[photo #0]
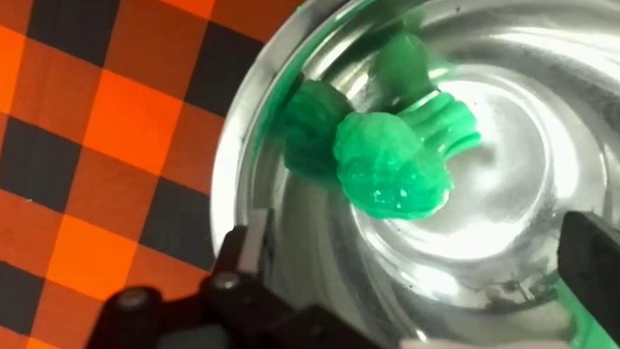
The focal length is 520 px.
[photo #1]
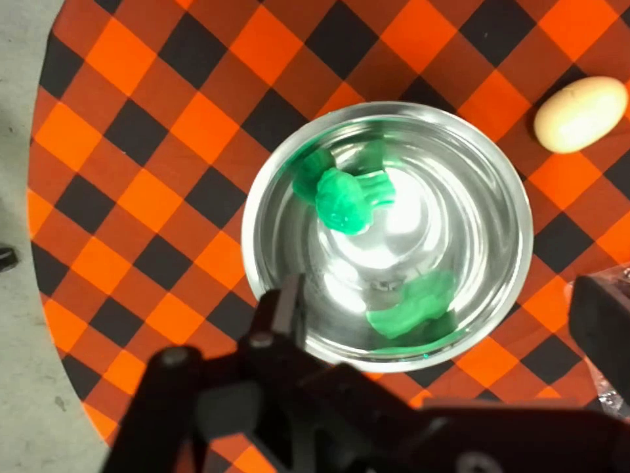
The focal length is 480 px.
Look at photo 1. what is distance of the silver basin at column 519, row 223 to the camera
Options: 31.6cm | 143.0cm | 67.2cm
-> 31.6cm
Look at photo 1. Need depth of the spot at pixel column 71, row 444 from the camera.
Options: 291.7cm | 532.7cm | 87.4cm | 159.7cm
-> 159.7cm
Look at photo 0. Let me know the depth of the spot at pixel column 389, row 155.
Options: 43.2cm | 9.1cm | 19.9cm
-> 19.9cm
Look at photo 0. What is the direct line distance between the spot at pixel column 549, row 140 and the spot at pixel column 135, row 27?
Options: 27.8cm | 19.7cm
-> 19.7cm
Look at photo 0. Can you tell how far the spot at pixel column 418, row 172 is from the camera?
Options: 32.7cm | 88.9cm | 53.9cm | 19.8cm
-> 19.8cm
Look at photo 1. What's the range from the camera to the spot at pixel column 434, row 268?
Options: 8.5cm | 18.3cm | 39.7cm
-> 39.7cm
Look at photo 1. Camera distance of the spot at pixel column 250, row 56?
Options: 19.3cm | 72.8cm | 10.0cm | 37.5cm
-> 37.5cm
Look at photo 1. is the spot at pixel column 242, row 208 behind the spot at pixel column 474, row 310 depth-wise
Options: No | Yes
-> Yes
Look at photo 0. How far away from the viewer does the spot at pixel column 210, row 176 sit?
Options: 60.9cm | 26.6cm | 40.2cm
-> 26.6cm
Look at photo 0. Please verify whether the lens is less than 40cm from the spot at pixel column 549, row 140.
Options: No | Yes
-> Yes
